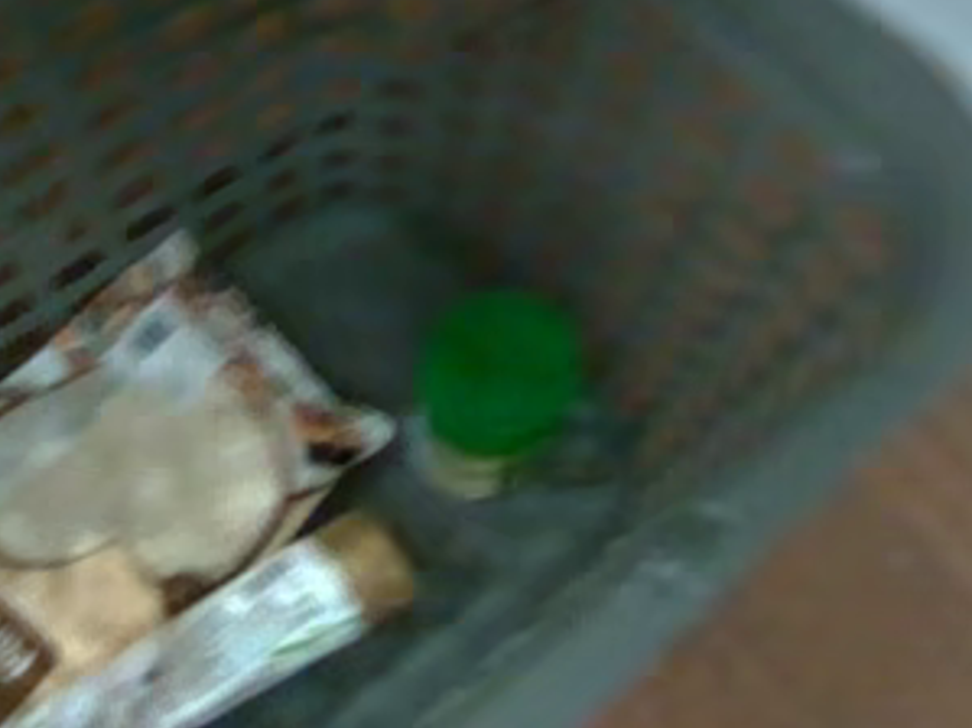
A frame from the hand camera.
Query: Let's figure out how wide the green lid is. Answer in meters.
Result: About 0.066m across.
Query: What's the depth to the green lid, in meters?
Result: Maybe 0.438m.
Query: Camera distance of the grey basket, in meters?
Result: 0.452m.
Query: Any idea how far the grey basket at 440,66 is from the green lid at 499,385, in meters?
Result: roughly 0.140m
